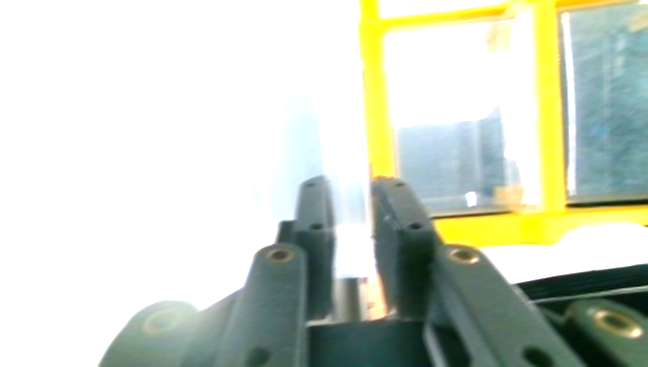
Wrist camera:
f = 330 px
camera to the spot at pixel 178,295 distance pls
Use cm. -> Approximately 16.9 cm.
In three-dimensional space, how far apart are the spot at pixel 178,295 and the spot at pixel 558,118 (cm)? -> 22.9 cm
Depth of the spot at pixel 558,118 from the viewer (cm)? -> 18.8 cm or so.
